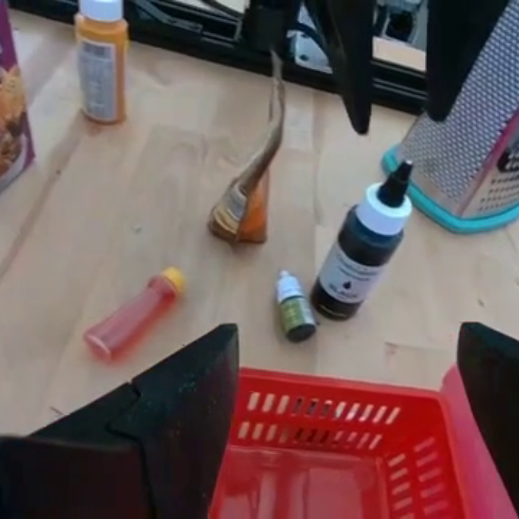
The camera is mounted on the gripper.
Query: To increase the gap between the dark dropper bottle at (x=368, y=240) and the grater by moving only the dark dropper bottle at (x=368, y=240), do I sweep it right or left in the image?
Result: left
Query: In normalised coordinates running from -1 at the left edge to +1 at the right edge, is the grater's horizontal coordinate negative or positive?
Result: positive
